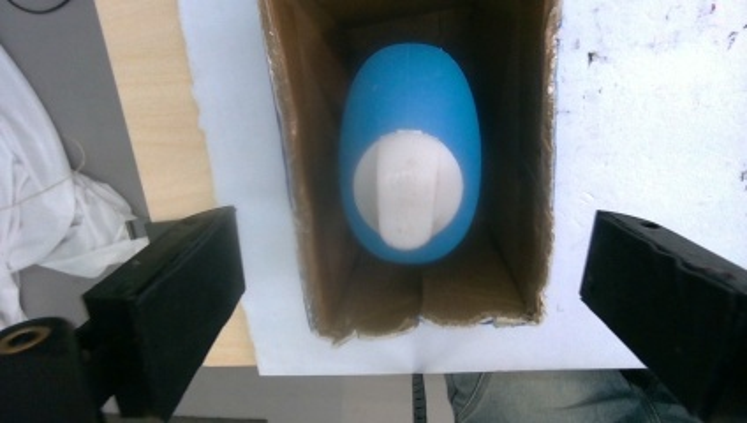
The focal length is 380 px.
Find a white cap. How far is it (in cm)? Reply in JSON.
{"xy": [407, 184], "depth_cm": 10.5}
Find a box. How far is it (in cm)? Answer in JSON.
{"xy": [369, 295], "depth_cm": 18.4}
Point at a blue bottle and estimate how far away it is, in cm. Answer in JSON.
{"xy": [411, 129], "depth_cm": 12.0}
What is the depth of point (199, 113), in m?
0.32
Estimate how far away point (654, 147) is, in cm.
27.9
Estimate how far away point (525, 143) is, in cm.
15.0
